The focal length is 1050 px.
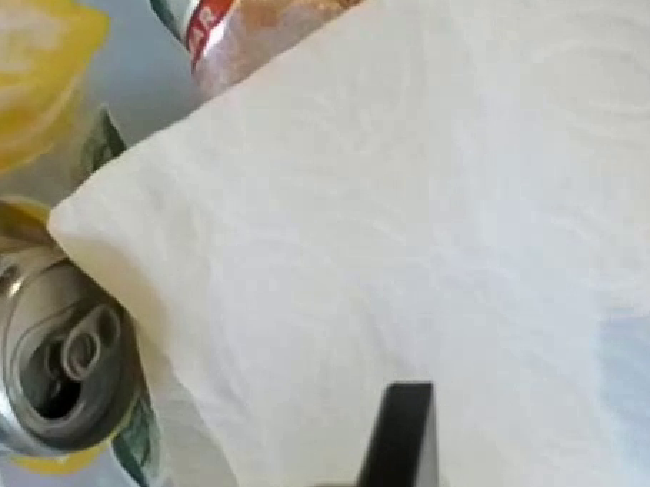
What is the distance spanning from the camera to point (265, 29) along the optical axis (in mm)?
245

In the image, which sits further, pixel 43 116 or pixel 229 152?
pixel 43 116

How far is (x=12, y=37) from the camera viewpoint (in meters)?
0.335

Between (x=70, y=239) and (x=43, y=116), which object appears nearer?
(x=70, y=239)

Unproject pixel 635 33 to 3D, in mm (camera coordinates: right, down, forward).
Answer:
(57, -39, 187)

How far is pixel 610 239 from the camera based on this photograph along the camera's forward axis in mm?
199

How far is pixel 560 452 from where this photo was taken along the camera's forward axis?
0.225m

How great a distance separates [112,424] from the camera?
310mm

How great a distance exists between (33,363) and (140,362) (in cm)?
3.8

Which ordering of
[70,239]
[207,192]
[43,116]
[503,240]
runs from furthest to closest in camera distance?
[43,116] > [70,239] > [207,192] > [503,240]

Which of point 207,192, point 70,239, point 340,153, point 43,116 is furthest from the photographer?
point 43,116

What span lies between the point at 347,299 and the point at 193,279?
0.152 ft

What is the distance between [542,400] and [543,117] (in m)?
0.063

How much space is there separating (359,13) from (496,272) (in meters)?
0.063

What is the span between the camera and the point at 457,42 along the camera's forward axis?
0.216 m

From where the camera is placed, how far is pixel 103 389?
307 mm

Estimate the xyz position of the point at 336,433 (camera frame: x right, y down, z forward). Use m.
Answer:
(0.003, 0.048, 0.269)

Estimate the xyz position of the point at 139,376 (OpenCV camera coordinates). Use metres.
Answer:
(-0.052, 0.039, 0.320)

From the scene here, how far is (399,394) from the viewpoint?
0.488 ft

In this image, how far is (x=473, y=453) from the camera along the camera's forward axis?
24.4 centimetres

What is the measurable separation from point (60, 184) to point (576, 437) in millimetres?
181

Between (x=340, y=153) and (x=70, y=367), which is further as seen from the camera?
(x=70, y=367)

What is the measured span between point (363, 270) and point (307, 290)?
0.062 feet
